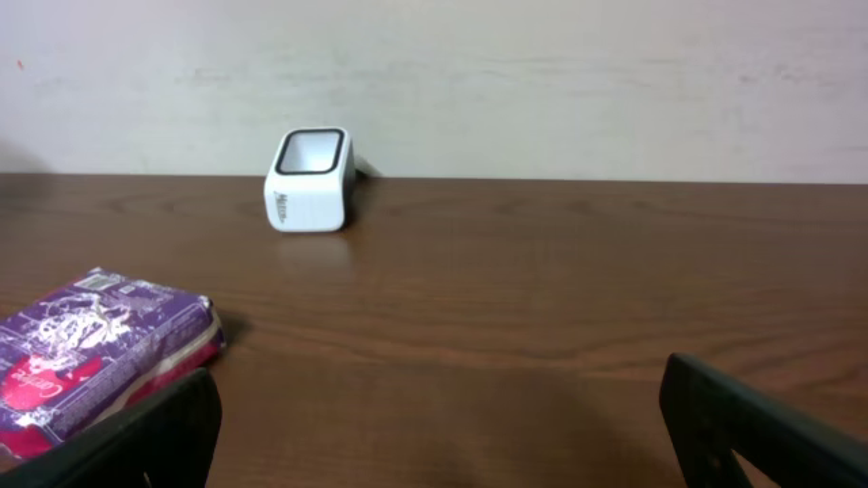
gripper approach distance the barcode at 98,282:
21.7 cm
jaw tip to the purple foil packet distance:
27.3 cm
hand lateral shift for the barcode at 98,282:
left 25.6 cm
